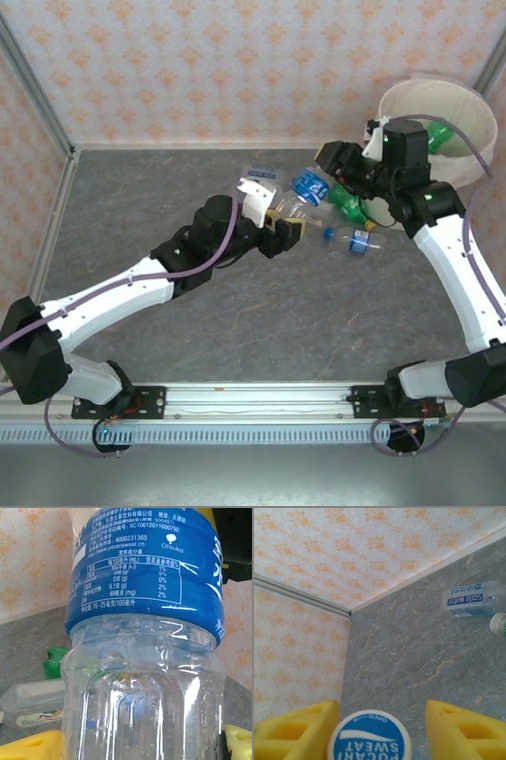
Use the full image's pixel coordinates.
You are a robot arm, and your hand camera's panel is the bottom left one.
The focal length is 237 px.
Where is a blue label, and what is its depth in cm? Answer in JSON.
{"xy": [147, 586], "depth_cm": 7.6}
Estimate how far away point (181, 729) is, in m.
0.075
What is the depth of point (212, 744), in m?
0.078
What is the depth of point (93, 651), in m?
0.077
